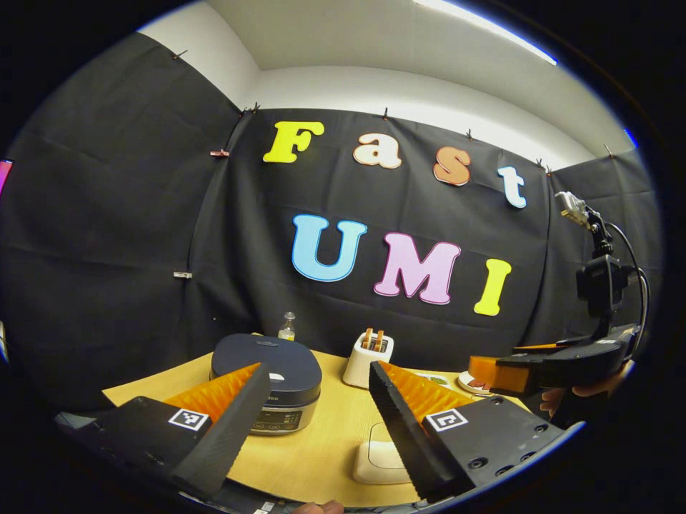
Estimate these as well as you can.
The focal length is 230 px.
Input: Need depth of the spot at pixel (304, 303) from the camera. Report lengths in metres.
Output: 0.983 meters.
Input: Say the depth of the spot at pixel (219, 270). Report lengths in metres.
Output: 1.004 meters.
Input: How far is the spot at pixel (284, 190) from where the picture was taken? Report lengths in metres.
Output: 1.053 meters.
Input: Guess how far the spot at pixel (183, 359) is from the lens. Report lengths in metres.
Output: 0.866 meters.
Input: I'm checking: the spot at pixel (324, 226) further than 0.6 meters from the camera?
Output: Yep.
